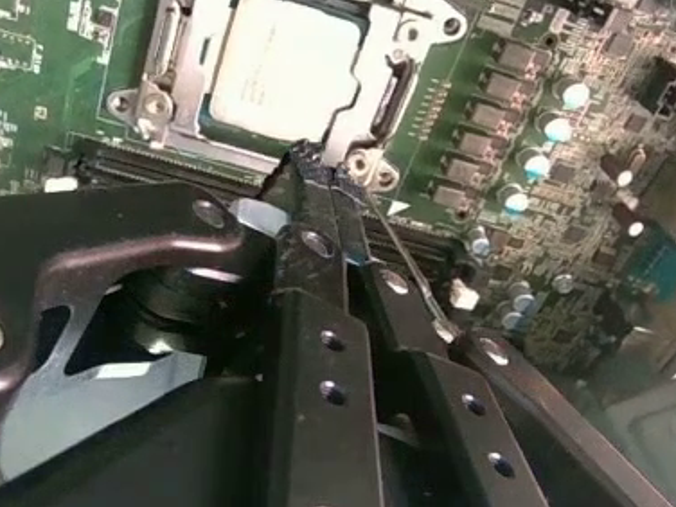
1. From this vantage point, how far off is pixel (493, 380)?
About 11.2 cm.
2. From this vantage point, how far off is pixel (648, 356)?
About 27.3 cm.
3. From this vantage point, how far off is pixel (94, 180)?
About 23.7 cm.
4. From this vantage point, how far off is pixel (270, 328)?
About 9.5 cm.
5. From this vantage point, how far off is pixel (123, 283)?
About 10.3 cm.
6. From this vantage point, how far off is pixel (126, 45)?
About 21.9 cm.
